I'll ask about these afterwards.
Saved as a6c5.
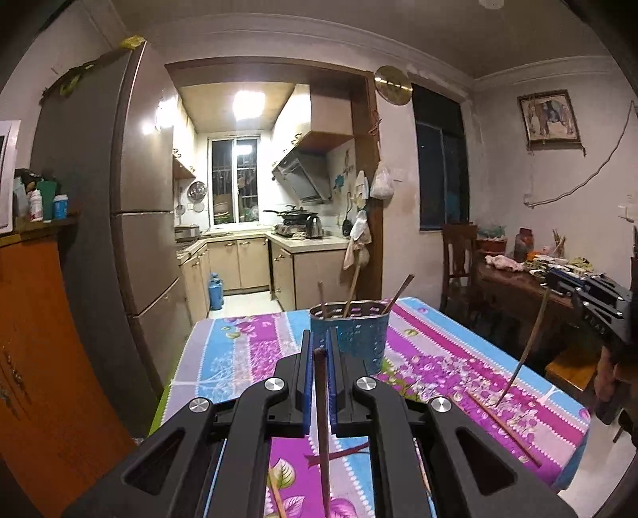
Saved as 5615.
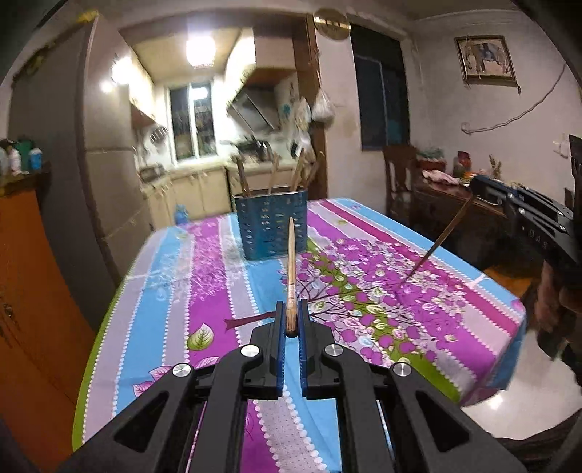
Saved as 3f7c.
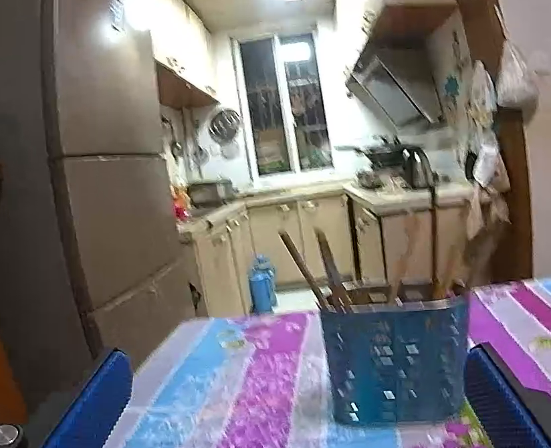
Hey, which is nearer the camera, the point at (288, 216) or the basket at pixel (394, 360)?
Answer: The basket at pixel (394, 360)
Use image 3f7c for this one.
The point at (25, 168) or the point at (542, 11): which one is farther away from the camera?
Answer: The point at (542, 11)
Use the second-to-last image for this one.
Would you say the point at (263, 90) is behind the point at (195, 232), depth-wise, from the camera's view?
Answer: Yes
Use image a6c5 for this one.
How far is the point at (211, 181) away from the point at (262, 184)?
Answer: ~0.79 m
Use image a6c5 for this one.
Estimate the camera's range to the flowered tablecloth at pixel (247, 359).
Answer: ~0.53 m
